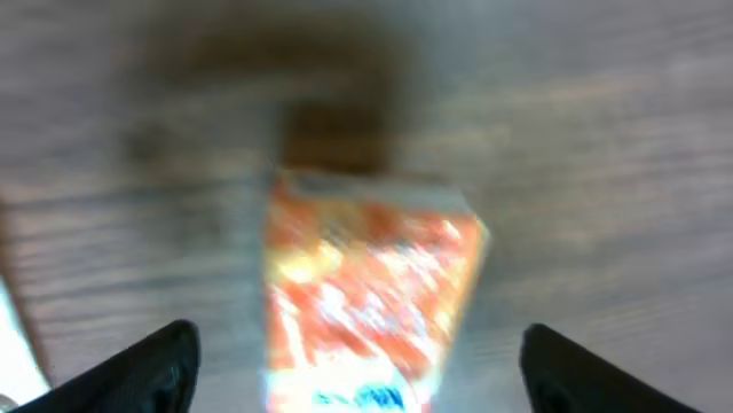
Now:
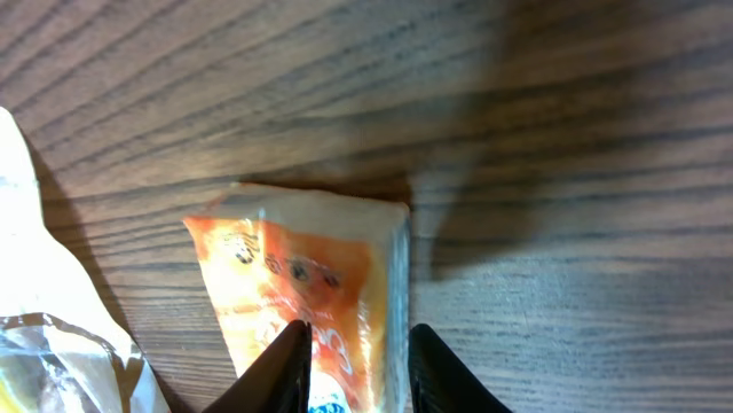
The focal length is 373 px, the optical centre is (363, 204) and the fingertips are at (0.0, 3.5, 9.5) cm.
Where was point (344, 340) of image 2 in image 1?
[425, 313]
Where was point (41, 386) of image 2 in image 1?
out of view
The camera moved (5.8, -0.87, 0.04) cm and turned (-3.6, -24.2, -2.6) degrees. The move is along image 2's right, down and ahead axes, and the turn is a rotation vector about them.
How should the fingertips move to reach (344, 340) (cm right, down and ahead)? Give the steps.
Same point in image 1: (425, 313)
Lens distortion: small
With the camera's turn undone = (425, 313) rotated by (3.6, 24.2, 2.6) degrees = (602, 312)
Disparity in x = 602 − 344 = 258 px
Pixels from centre = 602 − 363 = 239 px
Depth = (focal length × move right − pixels from centre × move ahead) / disparity = (373 × 5.8 − 239 × 0.04) / 258 = (2163.4 − 9.56) / 258 = 2153.84 / 258 = 8.3 cm
Right of the camera = (x − centre x) × depth / focal length = (344 − 363) × 8.3 / 373 = -0.4 cm
Down from the camera = (y − centre y) × depth / focal length = (340 − 204) × 8.3 / 373 = 3.0 cm
From the fingertips = (right, down, depth) − fingertips = (-0.4, 3.0, 8.3) − (0.0, 3.5, 9.5) = (-0.4, -0.5, -1.2) cm
Between the fingers? yes
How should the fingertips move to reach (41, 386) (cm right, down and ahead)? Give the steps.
Same point in image 1: out of view, so can't triangulate
Depth ≈ 16.1 cm
Right of the camera = (x − centre x) × depth / focal length = (41 − 363) × 16.1 / 373 = -13.9 cm
Down from the camera = (y − centre y) × depth / focal length = (386 − 204) × 16.1 / 373 = 7.9 cm
From the fingertips = (right, down, depth) − fingertips = (-13.9, 7.9, 16.1) − (0.0, 3.5, 9.5) = (-13.9, 4.4, 6.6) cm
Between the fingers? no
